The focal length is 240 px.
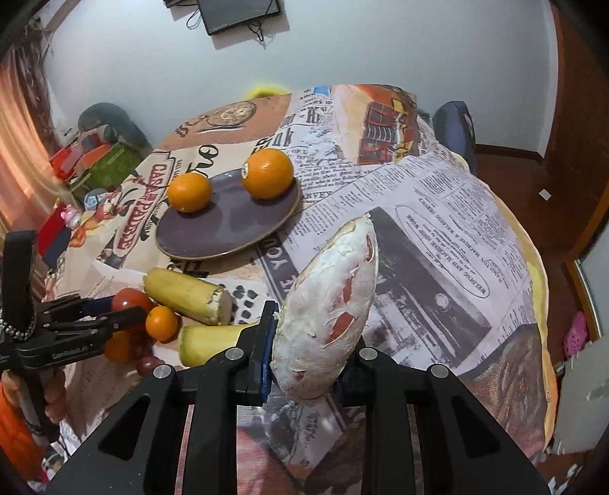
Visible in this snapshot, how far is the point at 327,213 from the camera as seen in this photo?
0.855 feet

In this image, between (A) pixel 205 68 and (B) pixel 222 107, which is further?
(A) pixel 205 68

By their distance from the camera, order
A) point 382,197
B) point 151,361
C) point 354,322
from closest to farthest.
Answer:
1. point 354,322
2. point 151,361
3. point 382,197

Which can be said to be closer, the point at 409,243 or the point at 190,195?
the point at 409,243

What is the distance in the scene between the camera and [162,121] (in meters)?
1.187

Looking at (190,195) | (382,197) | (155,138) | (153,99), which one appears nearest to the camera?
(382,197)

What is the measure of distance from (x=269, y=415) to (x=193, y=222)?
252mm

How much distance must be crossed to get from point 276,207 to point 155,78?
1480mm

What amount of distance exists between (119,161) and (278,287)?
164.1cm

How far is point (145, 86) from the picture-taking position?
972 mm

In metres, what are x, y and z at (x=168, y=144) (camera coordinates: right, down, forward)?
(-0.346, -0.265, 0.492)

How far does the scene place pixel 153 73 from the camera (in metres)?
0.916

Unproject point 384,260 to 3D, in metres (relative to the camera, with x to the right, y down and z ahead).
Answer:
(0.073, 0.011, 0.208)

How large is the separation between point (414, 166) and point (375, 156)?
61 millimetres

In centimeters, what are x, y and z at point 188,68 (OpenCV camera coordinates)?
(-65.7, -103.8, 94.4)

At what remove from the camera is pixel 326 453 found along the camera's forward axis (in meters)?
0.115

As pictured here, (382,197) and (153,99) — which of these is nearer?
(382,197)

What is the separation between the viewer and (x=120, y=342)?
0.160m

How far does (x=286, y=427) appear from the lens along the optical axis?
5.16 inches

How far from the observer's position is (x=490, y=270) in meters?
0.173

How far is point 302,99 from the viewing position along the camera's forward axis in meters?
0.499

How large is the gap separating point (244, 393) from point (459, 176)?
13.27 inches

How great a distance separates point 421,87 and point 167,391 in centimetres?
152.8
